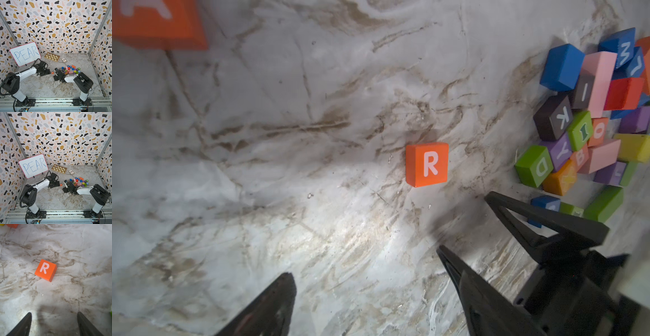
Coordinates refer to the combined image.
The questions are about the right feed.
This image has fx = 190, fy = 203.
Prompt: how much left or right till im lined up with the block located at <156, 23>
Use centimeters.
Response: Approximately 9.3 cm to the left.

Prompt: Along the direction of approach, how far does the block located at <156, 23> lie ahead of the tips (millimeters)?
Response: Something like 36 mm.

